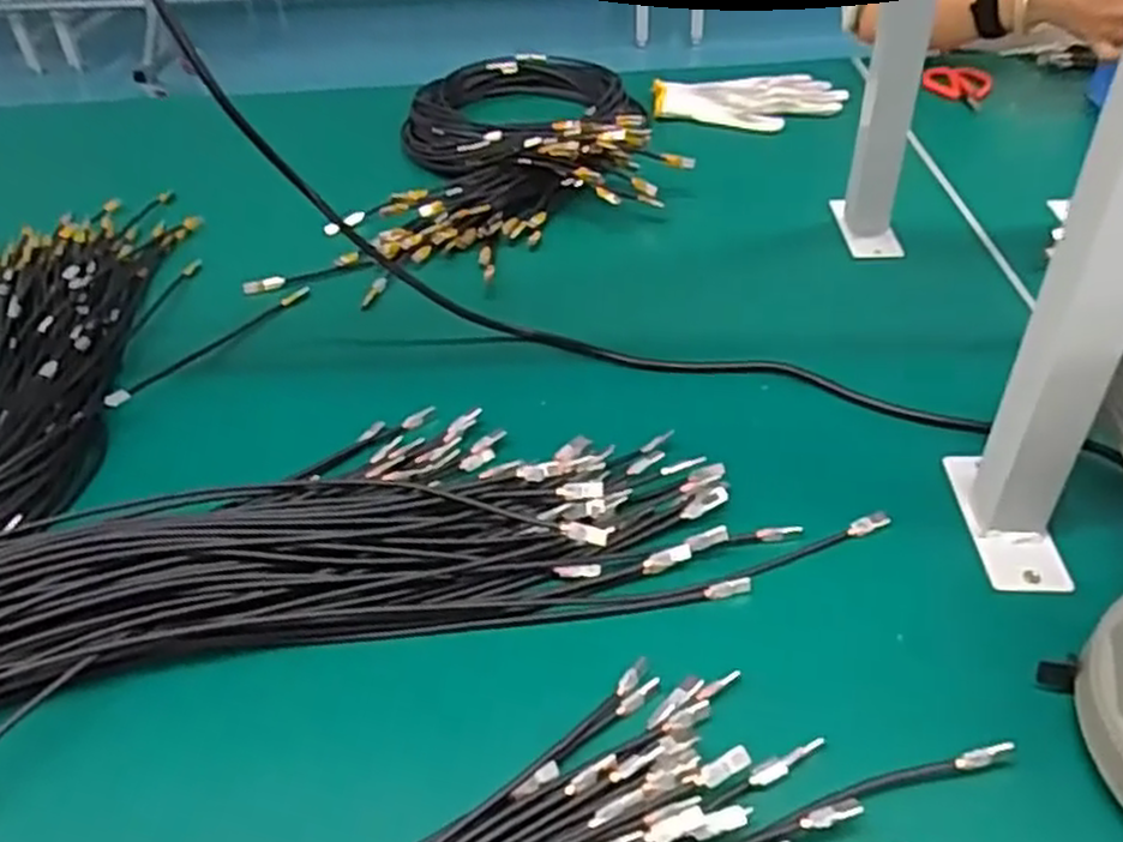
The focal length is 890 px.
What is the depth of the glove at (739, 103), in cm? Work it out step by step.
Edges: (653, 107), (848, 99)
True span ≈ 20.7 cm
Apparent span = √((848 - 653)² + (107 - 99)²) = 195 px
Depth = focal length · true span / apparent span = 890 · 20.7 / 195 = 94.5 cm
